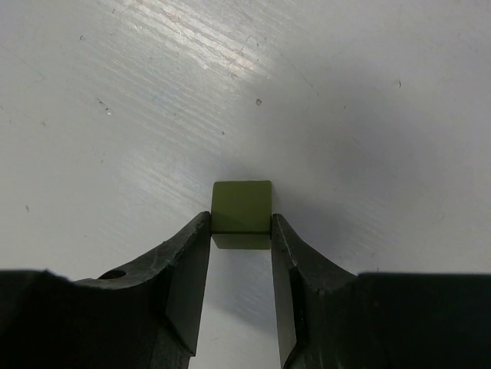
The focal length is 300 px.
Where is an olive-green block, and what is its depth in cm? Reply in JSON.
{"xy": [242, 203], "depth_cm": 14.7}
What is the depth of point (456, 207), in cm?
15.2
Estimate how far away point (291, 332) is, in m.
0.069
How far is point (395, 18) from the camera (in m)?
0.129
